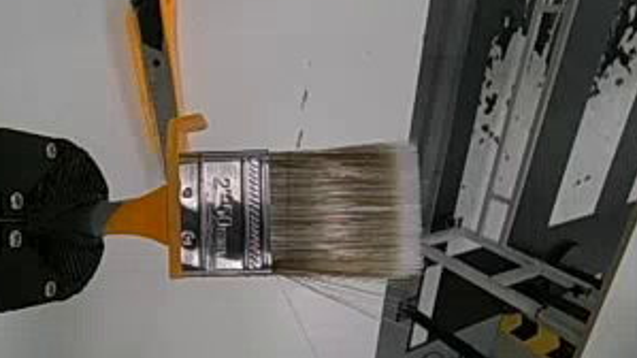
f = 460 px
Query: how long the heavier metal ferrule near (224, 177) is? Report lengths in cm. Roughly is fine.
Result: 5
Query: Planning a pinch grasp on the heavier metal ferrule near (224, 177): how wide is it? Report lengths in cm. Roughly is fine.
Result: 3
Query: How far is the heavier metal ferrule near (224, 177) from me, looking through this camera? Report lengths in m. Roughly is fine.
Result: 0.18
